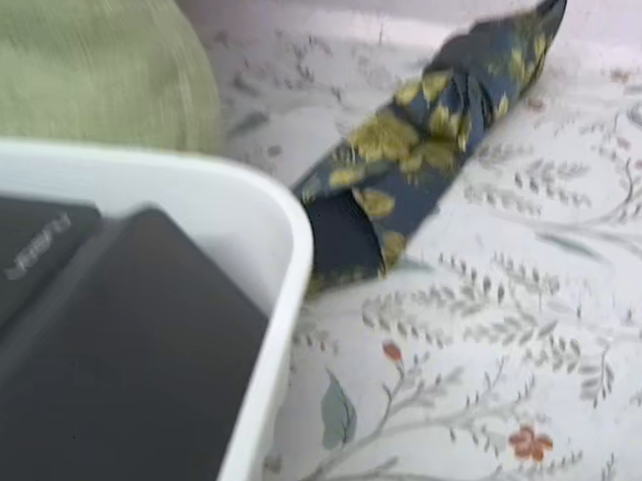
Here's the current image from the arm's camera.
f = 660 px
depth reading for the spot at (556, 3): 0.43 m
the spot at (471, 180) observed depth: 0.35 m
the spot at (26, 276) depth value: 0.22 m
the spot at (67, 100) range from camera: 0.26 m
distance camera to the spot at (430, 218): 0.33 m
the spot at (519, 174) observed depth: 0.36 m
